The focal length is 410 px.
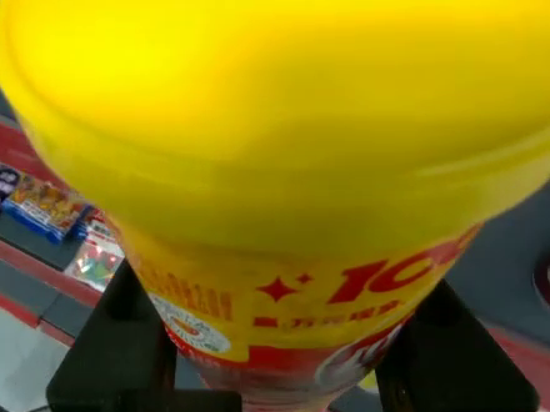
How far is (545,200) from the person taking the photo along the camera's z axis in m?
0.328

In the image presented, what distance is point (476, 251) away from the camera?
0.294 m

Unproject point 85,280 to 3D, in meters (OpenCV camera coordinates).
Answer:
(-0.332, 0.131, 0.683)

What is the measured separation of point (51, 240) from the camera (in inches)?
28.12

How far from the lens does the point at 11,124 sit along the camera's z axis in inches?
13.34

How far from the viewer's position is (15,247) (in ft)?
2.330

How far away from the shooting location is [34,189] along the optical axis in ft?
2.462

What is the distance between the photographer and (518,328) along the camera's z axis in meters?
0.262

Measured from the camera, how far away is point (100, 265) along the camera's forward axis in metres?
0.687

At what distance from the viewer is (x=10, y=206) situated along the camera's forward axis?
733 millimetres
